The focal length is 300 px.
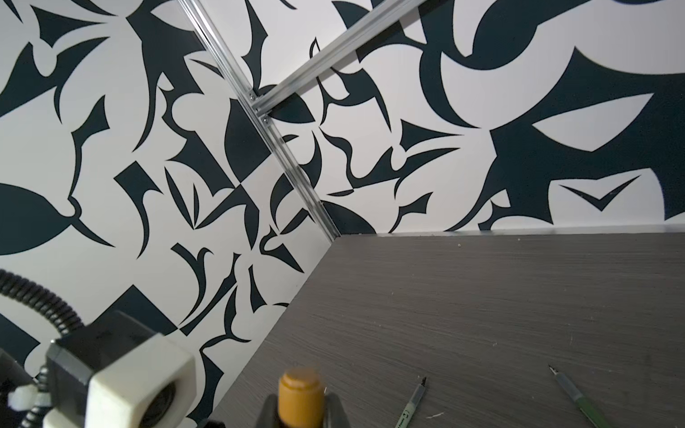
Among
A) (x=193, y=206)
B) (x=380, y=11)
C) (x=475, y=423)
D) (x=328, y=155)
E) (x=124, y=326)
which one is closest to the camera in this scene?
(x=124, y=326)

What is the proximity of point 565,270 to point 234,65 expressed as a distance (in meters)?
0.762

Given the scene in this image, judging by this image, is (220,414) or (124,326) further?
(220,414)

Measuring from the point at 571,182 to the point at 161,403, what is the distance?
0.604 m

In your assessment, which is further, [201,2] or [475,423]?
[201,2]

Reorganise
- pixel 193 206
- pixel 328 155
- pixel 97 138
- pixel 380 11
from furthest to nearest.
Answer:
pixel 328 155 > pixel 193 206 > pixel 97 138 > pixel 380 11

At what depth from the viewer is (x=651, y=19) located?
391 millimetres

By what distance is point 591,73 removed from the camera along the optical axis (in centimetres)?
44.0

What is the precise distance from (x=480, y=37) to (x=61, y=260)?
0.766 meters

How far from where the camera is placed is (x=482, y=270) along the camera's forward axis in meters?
0.551

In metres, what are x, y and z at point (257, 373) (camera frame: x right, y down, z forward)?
(-0.188, 0.325, 0.615)

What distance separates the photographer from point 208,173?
0.694 metres

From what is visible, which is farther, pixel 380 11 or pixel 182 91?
pixel 182 91

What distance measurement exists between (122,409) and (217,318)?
667mm

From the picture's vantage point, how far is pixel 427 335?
499mm

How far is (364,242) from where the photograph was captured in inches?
31.49

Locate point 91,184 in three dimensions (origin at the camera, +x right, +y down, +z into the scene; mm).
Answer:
(-484, -55, 525)

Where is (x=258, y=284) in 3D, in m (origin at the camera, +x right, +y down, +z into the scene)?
(-0.227, 0.176, 0.767)

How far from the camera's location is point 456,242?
63.9 cm

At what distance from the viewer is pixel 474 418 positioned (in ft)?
1.244

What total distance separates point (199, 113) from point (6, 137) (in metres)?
0.347

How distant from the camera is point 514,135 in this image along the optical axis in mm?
528

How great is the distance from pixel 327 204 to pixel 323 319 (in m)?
0.342
